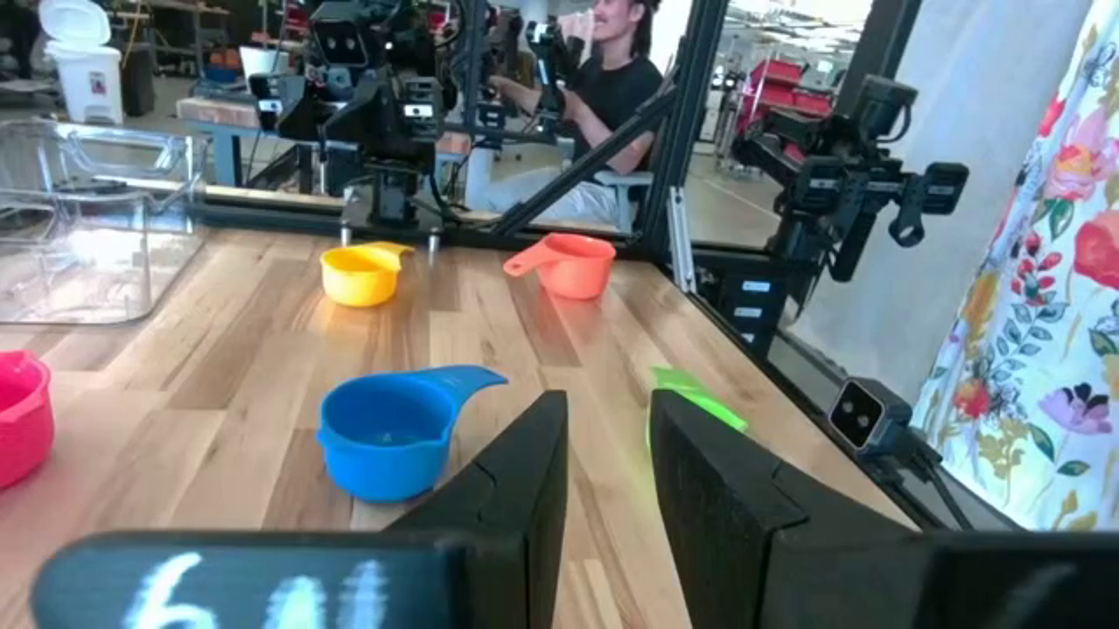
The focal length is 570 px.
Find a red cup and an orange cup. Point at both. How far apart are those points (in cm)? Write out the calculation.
Red cup: pixel (28, 378), depth ≈ 30.0 cm
Orange cup: pixel (572, 259), depth ≈ 63.1 cm
Gap in the image plane ≈ 31.3 cm
Depth gap = 63.1 - 30.0 = 33.1 cm
Straight-line distance = √(gap in the image plane² + depth gap²) = √(31.3² + 33.1²) = 45.6 cm
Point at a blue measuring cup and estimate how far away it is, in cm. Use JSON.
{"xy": [390, 411], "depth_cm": 36.1}
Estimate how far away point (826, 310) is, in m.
2.36
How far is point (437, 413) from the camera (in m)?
0.35
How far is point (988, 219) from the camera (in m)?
1.63
